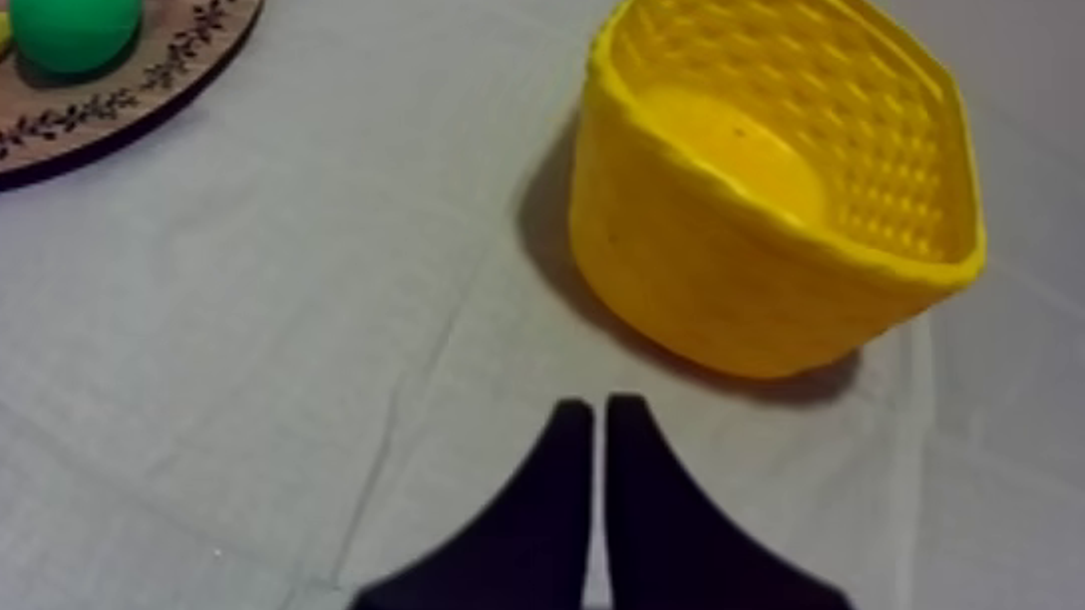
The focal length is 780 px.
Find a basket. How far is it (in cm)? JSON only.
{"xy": [776, 166], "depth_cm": 43.6}
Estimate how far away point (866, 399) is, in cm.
35.5
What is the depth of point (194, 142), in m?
0.31
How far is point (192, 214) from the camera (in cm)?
29.0
